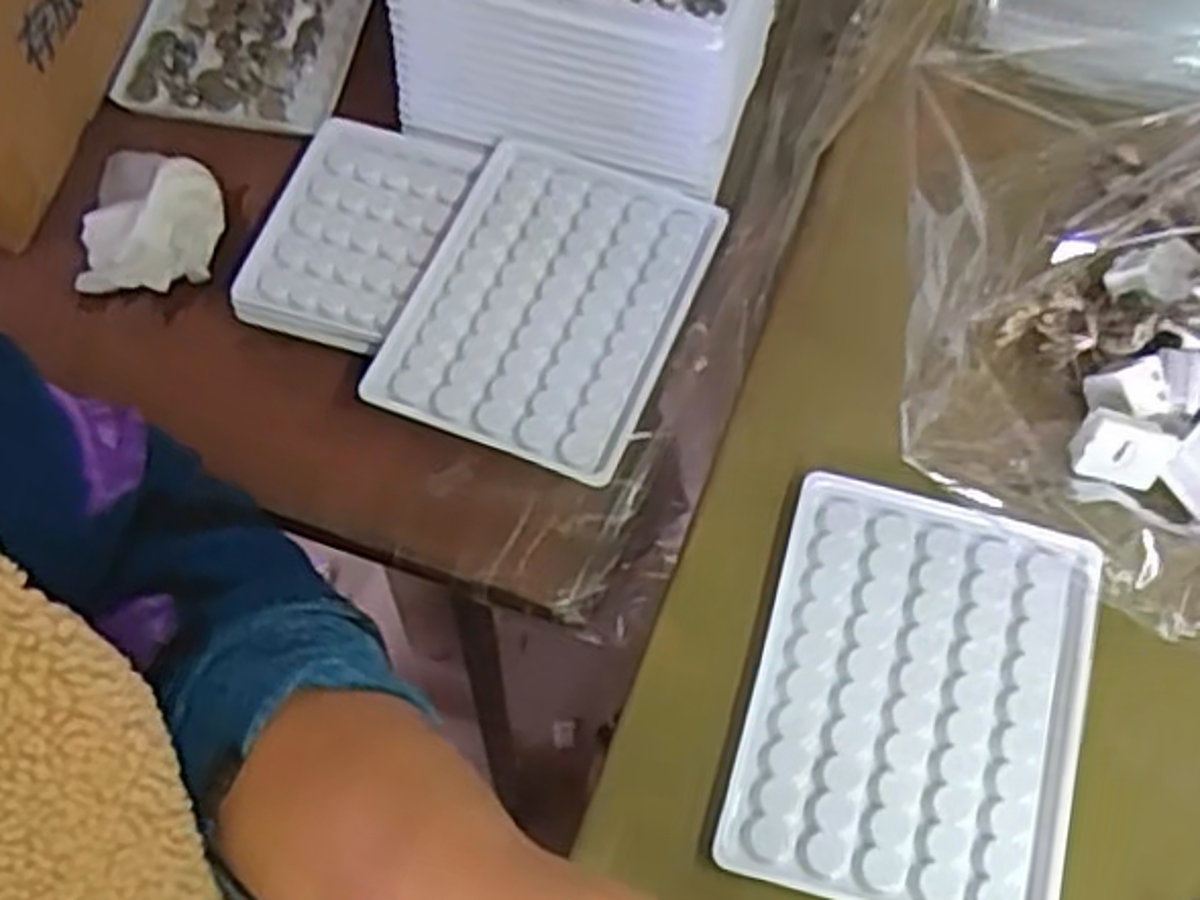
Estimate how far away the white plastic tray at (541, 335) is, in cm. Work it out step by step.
Edges: (611, 169), (487, 448)
Physical size ≈ 11.2 cm
Apparent size = √((611 − 487)² + (448 − 169)²) = 305 px
Focal length ≈ 1200 px
Depth = focal length × physical size ÷ apparent size = 1200 × 11.2 ÷ 305 = 44.1 cm
